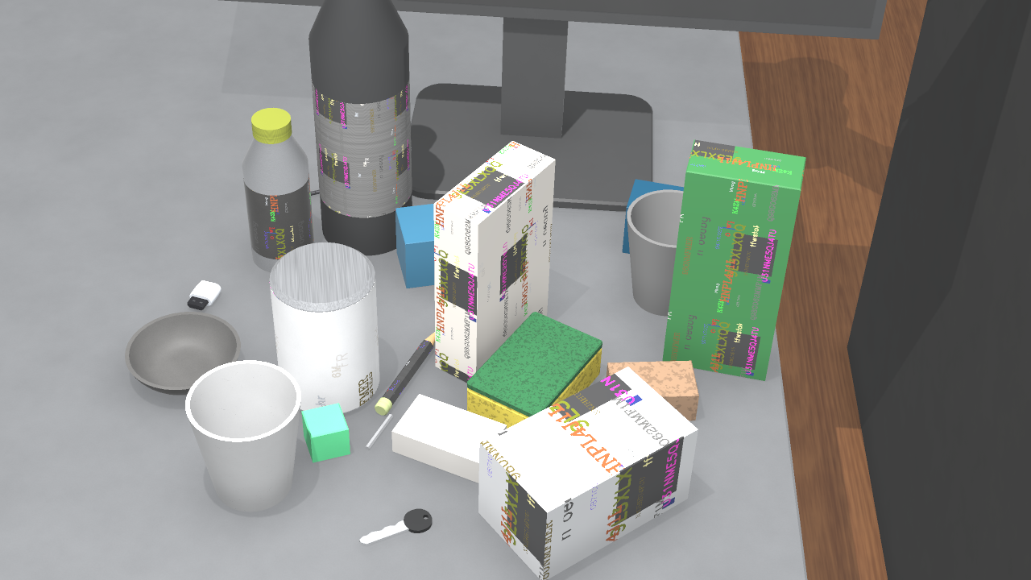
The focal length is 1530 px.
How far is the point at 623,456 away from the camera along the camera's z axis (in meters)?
1.00

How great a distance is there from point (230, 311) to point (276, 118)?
0.16 m

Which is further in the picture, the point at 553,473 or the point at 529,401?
the point at 529,401

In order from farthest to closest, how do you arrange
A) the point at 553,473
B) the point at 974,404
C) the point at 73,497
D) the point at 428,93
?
1. the point at 974,404
2. the point at 428,93
3. the point at 73,497
4. the point at 553,473

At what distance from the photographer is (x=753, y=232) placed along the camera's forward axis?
1.07 meters

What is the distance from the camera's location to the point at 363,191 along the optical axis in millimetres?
1217

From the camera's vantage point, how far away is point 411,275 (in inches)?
48.14

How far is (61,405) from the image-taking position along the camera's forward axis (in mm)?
1122

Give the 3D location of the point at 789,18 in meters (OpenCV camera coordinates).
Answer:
(0.228, -0.225, 1.270)

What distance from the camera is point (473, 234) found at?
1053mm

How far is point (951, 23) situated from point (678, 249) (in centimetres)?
81.0

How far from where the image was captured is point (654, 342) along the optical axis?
1.19 metres

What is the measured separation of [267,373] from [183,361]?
0.14 m

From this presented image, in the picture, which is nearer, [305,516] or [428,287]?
[305,516]

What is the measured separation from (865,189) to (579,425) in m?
1.64

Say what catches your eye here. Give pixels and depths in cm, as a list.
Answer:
- box [443, 436]: 107.9 cm
- plug [204, 295]: 120.3 cm

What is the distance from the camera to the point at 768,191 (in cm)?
104.8

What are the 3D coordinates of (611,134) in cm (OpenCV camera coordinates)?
(8.7, -14.0, 138.3)
